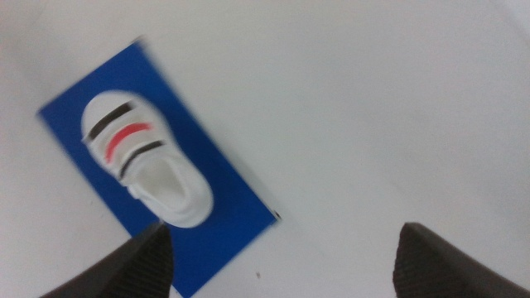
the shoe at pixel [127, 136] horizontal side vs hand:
left
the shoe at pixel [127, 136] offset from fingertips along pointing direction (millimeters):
158
